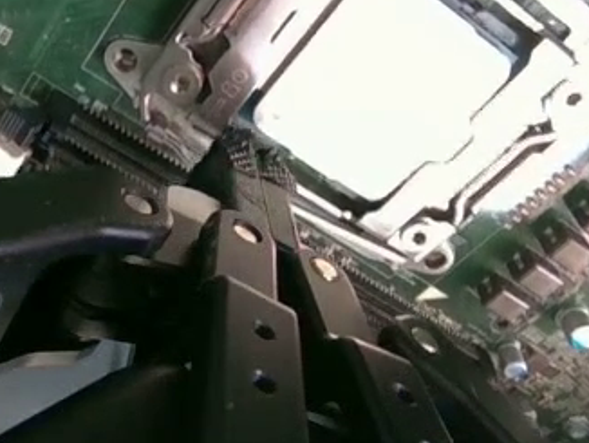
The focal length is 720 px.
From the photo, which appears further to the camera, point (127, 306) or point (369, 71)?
point (369, 71)

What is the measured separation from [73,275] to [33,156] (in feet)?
0.220

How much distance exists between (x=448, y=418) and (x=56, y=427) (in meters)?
0.061

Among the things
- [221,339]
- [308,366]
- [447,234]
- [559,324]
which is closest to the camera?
[221,339]

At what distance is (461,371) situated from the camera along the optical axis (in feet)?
0.386

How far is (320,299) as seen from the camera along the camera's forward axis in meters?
0.115

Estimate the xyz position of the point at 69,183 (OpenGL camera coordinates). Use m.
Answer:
(-0.033, 0.006, -0.102)

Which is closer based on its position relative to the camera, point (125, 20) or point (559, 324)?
point (125, 20)

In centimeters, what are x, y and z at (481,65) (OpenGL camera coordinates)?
(3.8, 3.2, -15.4)

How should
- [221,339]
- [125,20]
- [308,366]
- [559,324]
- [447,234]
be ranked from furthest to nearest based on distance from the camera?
[559,324] → [447,234] → [125,20] → [308,366] → [221,339]

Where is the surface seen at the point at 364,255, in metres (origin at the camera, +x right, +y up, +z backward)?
(0.018, -0.009, -0.192)

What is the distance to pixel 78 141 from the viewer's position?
0.163 meters

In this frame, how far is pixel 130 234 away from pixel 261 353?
0.030 m

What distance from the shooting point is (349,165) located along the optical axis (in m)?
0.166

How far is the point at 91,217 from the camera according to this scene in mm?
99

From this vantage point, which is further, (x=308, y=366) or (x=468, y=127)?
(x=468, y=127)

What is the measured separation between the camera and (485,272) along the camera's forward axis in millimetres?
197

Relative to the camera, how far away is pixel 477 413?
0.353 feet

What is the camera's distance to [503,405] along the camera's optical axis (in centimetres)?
11.5

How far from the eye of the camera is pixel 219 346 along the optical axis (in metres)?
0.085

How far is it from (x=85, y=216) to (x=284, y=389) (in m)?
0.037

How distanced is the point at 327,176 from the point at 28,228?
0.294ft

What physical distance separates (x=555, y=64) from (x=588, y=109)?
0.048ft
